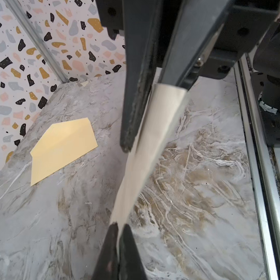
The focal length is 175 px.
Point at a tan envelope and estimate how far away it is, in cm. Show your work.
Location: (61, 147)
Endpoints: (32, 161), (91, 125)
Size in the image = √((91 − 32)² + (161 − 125)²) = 69 px
Physical size ≈ 21.7 cm
Distance = focal length × physical size ÷ size in the image = 175 × 21.7 ÷ 69 = 55.0 cm
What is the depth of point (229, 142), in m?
0.350
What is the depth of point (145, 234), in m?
0.310
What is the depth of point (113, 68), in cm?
77.5
